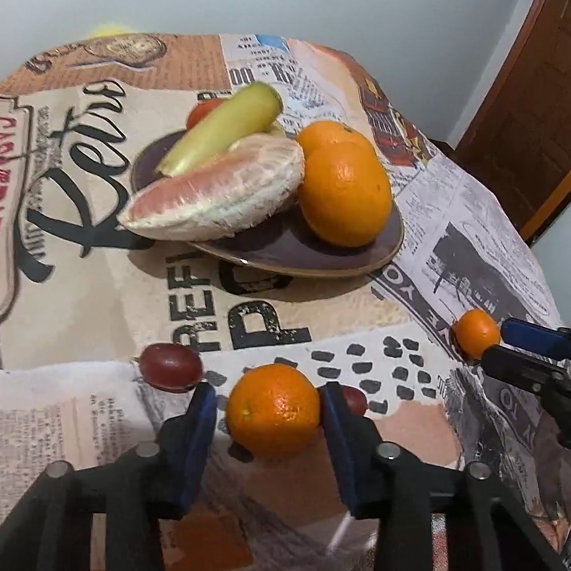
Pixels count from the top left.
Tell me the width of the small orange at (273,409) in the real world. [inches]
1.4in
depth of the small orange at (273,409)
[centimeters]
10.6cm
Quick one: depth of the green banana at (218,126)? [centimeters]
16.4cm
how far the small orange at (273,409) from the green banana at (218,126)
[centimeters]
16.0cm
